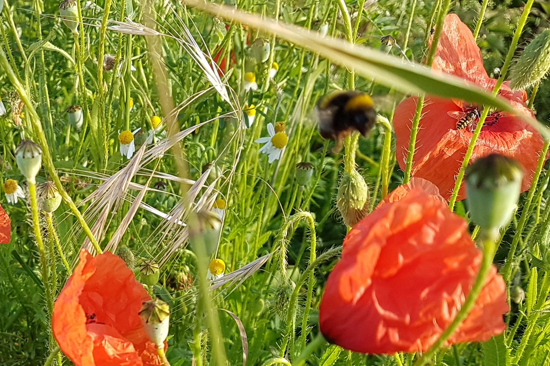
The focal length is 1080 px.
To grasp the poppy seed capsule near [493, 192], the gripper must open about 0.5 inches.
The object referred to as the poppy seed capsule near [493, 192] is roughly 0.8 inches long.
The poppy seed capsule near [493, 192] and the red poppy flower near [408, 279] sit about 1.6 inches from each other.
